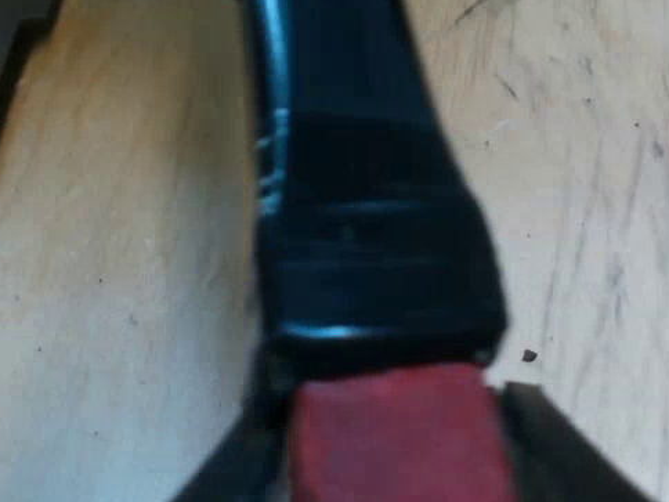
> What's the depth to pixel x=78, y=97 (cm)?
26.8 cm
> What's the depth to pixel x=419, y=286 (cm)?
10.5 cm
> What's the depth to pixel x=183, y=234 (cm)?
24.5 cm
